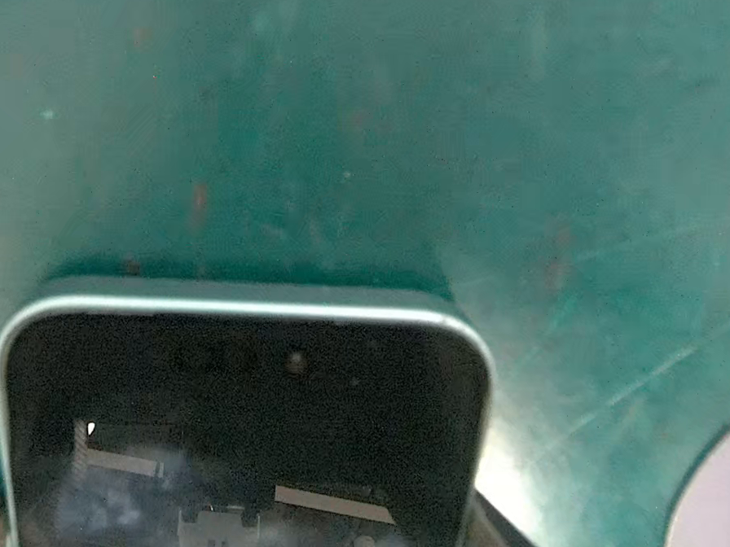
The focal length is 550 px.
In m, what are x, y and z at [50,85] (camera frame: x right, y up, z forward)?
(-0.043, 0.024, 0.065)

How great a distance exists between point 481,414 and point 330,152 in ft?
0.13

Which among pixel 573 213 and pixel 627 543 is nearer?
pixel 573 213

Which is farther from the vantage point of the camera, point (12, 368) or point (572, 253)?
point (572, 253)

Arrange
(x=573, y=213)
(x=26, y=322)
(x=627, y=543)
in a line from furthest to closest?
1. (x=627, y=543)
2. (x=573, y=213)
3. (x=26, y=322)

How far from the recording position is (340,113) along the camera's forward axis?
7.6cm

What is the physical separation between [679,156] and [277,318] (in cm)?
6.1

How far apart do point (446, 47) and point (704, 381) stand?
6.6cm

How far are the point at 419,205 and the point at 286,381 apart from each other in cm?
3.0

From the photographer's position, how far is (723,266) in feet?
0.32

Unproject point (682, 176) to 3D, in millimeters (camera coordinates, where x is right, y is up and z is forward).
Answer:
(43, 14, 91)

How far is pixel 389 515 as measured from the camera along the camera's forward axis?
0.296 ft

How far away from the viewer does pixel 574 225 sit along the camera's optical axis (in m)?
0.09

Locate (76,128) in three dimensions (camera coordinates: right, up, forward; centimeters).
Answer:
(-4.0, 1.9, 6.8)

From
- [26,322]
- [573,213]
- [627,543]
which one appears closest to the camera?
[26,322]

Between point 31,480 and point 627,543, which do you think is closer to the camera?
point 31,480

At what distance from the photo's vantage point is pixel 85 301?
0.07m

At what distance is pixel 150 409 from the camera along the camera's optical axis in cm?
7.5

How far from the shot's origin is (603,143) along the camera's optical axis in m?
0.09

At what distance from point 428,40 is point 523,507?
7.6 cm

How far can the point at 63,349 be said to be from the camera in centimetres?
6.8

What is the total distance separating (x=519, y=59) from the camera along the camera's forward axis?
0.260 feet

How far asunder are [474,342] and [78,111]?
0.204ft
